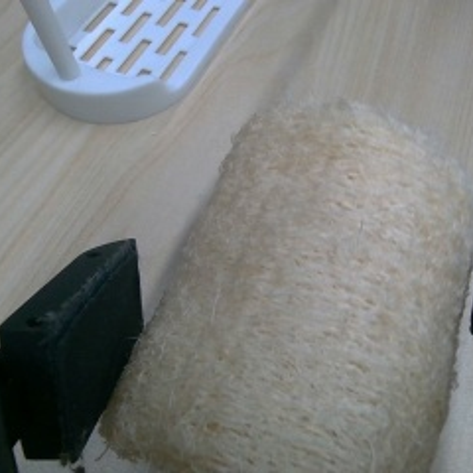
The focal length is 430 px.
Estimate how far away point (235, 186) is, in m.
0.09
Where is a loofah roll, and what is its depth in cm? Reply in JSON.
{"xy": [288, 375], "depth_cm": 6.4}
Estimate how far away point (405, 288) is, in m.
0.08
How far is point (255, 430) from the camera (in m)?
0.06
